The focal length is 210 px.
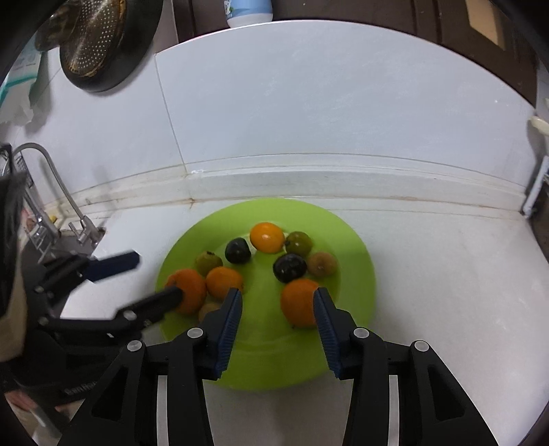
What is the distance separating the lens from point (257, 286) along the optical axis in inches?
7.98

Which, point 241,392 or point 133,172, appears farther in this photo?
point 133,172

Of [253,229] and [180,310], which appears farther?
[253,229]

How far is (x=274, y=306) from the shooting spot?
0.608ft

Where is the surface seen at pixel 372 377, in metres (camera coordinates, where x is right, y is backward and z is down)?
(0.030, -0.051, 0.045)

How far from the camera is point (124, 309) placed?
0.09m

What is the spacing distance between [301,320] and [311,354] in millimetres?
29

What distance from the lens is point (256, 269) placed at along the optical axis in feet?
0.71

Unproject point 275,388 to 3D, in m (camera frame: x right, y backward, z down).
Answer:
(-0.002, -0.123, 0.108)

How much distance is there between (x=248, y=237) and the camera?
248 millimetres

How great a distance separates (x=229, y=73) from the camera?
195 millimetres

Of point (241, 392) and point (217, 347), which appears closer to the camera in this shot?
point (217, 347)

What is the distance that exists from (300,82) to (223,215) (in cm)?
19.1

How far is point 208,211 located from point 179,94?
7.02 inches

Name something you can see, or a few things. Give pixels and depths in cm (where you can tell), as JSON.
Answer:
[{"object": "plate", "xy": [357, 250], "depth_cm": 20.1}, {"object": "tap", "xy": [62, 186]}]

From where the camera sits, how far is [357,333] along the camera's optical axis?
74mm

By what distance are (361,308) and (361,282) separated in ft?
0.09

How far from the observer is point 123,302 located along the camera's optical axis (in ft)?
0.66
